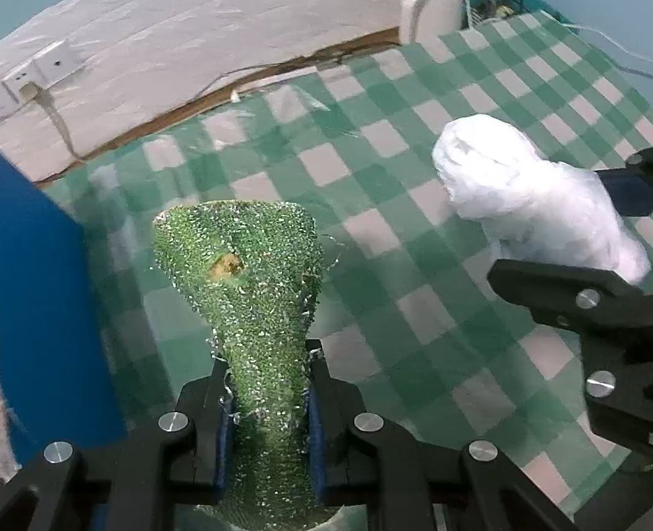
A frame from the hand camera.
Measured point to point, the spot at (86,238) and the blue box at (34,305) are 0.117 metres apart.
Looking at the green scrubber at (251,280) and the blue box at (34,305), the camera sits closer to the green scrubber.
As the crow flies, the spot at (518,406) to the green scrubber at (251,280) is 0.197 metres.
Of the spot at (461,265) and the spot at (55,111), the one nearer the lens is the spot at (461,265).
